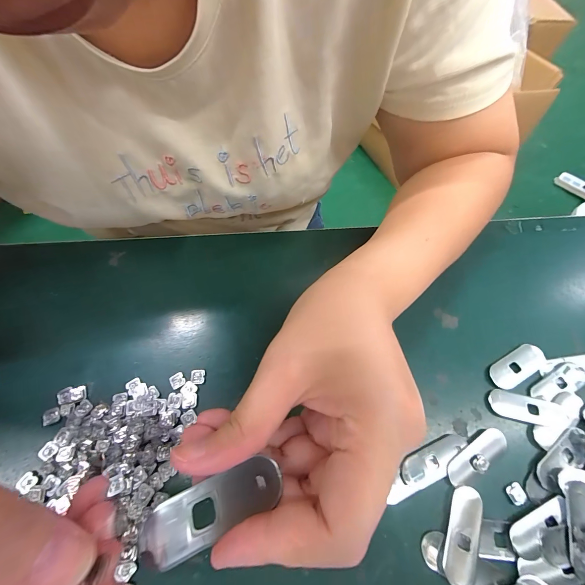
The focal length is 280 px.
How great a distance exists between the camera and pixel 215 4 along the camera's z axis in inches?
5.69

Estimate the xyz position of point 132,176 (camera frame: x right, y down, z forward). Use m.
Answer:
(-0.120, -0.087, 0.208)

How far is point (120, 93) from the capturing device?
174 mm

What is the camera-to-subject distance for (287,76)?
0.182 metres

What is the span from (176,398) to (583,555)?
0.870 feet

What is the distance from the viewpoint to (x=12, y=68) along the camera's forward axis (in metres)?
0.142

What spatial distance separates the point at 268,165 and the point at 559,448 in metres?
0.290

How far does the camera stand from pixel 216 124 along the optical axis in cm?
20.1

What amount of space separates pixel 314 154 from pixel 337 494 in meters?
0.229

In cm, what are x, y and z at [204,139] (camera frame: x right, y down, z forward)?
(-6.6, -11.4, 20.7)

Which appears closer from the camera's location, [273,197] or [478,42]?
[478,42]

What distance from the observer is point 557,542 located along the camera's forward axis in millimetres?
167

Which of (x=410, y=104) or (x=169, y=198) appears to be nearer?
(x=410, y=104)

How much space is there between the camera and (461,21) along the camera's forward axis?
0.162m

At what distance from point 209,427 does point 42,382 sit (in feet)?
0.566

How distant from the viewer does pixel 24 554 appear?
0.069 metres

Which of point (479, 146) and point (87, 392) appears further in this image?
point (479, 146)

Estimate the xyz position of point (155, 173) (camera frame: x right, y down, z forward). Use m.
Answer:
(-0.107, -0.093, 0.218)

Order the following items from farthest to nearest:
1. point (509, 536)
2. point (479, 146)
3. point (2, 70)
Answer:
point (479, 146) > point (509, 536) > point (2, 70)

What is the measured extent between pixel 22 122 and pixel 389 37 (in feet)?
0.728

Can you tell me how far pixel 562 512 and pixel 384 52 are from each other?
1.002 feet

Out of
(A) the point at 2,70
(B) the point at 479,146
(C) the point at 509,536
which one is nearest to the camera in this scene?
(A) the point at 2,70

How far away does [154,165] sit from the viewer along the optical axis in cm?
21.4
